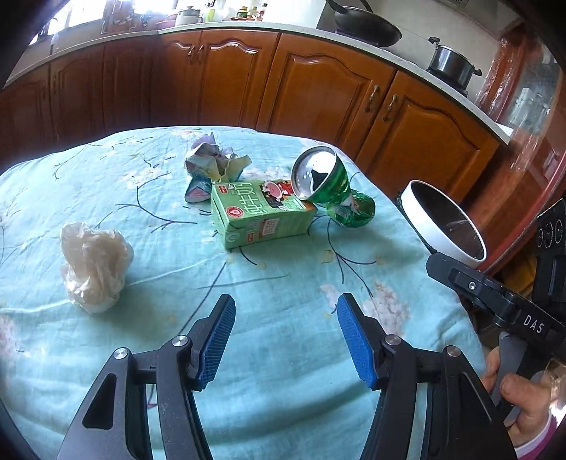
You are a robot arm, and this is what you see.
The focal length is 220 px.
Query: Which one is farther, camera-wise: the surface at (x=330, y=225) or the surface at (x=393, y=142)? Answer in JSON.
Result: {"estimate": "surface at (x=393, y=142)"}
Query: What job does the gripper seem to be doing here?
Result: Clearing rubbish off a table
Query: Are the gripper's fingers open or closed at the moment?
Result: Open
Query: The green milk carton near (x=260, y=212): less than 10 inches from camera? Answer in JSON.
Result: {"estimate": true}
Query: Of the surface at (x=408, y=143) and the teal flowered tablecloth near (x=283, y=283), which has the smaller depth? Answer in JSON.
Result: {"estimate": "teal flowered tablecloth near (x=283, y=283)"}
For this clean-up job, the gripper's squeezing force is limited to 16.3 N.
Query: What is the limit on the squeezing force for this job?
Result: The squeezing force is limited to 16.3 N.
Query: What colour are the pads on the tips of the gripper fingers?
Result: Blue
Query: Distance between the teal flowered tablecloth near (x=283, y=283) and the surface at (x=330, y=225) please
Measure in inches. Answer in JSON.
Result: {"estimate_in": 3.9}
